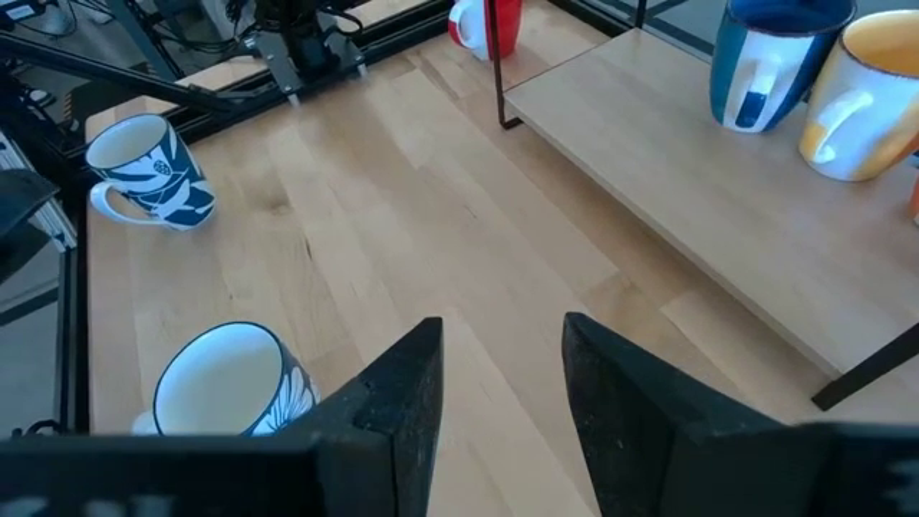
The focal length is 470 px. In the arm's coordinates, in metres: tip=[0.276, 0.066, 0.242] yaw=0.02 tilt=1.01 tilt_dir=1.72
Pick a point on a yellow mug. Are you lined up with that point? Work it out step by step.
Yellow mug: pixel (859, 138)
Going straight down, the gripper lands at: (554, 510)
Gap right in the picture ≈ 0.250 m
Gap up in the picture ≈ 0.222 m
Picture right, in the arm's axes = (cos(yaw), sin(yaw)) = (cos(0.02), sin(0.02)) = (1.000, 0.020)
Picture up, in the arm's axes = (-sin(yaw), cos(yaw)) = (-0.020, 1.000)
Move = gap right · picture right + gap up · picture up = 0.250 · (1.000, 0.020) + 0.222 · (-0.020, 1.000) = (0.246, 0.227) m
New position = tip + move = (0.276, 0.066) + (0.246, 0.227) = (0.522, 0.293) m
Length of the move = √(0.246² + 0.227²) = 0.335 m
Lined up (within 0.02 m)? 0.335 ≥ 0.02, so no
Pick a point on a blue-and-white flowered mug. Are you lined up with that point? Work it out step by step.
Blue-and-white flowered mug: pixel (234, 387)
Going straight down, the gripper lands at: (554, 510)
Gap right in the picture ≈ -0.190 m
Gap up in the picture ≈ 0.061 m
Picture right, in the arm's axes = (cos(yaw), sin(yaw)) = (cos(0.02), sin(0.02)) = (1.000, 0.020)
Picture up, in the arm's axes = (-sin(yaw), cos(yaw)) = (-0.020, 1.000)
Move = gap right · picture right + gap up · picture up = -0.190 · (1.000, 0.020) + 0.061 · (-0.020, 1.000) = (-0.191, 0.057) m
New position = tip + move = (0.276, 0.066) + (-0.191, 0.057) = (0.085, 0.123) m
Length of the move = √((-0.191)² + 0.057²) = 0.199 m
Lined up (within 0.02 m)? 0.199 ≥ 0.02, so no
